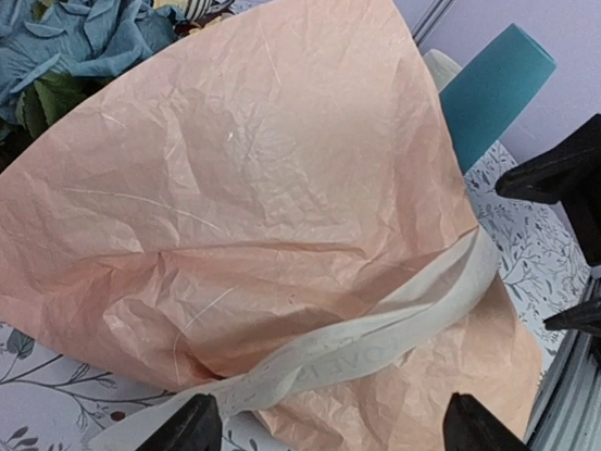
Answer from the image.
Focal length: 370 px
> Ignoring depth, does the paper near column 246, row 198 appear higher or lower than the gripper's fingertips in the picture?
In the picture, the paper near column 246, row 198 appears higher than the gripper's fingertips.
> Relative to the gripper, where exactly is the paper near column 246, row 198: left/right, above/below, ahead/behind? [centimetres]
3.8cm left, 3.0cm up and 8.5cm forward in the hand's frame.
